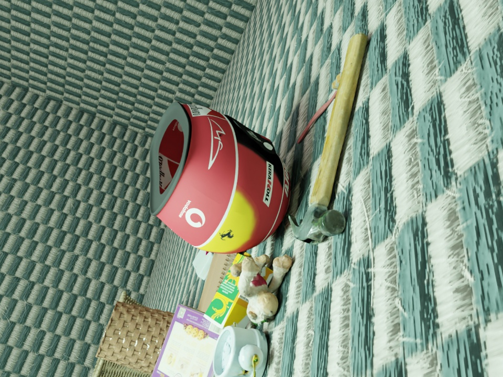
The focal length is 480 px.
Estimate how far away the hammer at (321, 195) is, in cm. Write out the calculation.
Edge pixels: (350, 40), (325, 240)
Physical span across the line of sight ≈ 28.6 cm
Span in pixels = √((350 - 325)² + (240 - 40)²) = 202 px
Distance = focal length · physical span / span in pixels = 480 · 28.6 / 202 = 68.0 cm
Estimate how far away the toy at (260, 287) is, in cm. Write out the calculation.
Edge pixels: (261, 255), (261, 323)
Physical span across the line of sight ≈ 9.9 cm
Span in pixels = 323 - 255 = 68 px
Distance = focal length · physical span / span in pixels = 480 · 9.9 / 68 = 69.9 cm
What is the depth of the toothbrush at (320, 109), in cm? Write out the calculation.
Edge pixels: (340, 74), (297, 143)
Physical span across the line of sight ≈ 13.9 cm
Span in pixels = √((340 - 297)² + (143 - 74)²) = 81 px
Distance = focal length · physical span / span in pixels = 480 · 13.9 / 81 = 82.4 cm
